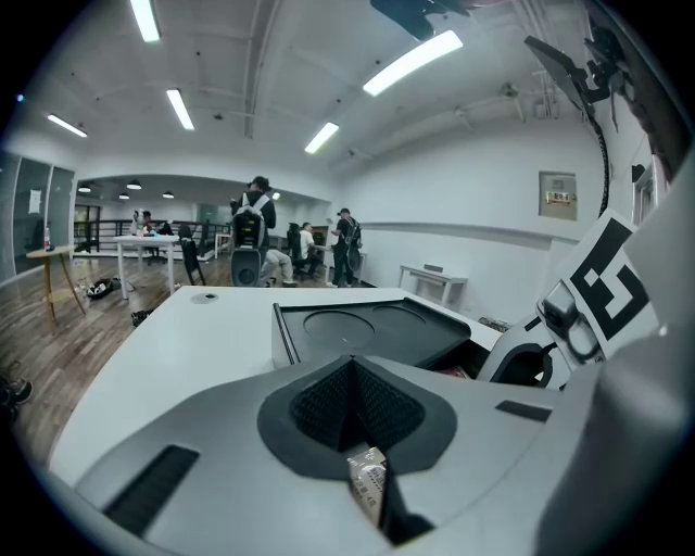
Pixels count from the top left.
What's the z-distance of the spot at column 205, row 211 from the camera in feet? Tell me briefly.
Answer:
10.8 ft or so.
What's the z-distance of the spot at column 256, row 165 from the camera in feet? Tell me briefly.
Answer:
10.7 ft or so.
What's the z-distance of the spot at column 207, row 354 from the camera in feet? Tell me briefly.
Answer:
0.6 ft or so.
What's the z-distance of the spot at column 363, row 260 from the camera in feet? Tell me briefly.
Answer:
12.0 ft or so.
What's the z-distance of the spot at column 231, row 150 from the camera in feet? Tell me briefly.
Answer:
9.2 ft or so.
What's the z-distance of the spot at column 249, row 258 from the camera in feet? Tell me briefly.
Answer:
5.0 ft or so.
